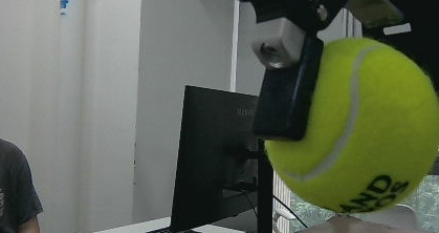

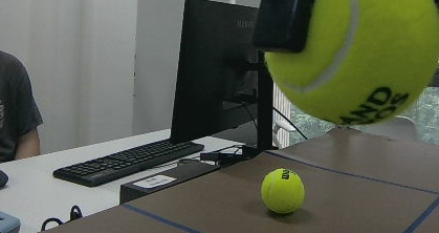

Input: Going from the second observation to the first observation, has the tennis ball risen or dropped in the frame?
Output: Dropped.
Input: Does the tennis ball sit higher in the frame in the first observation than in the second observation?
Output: No.
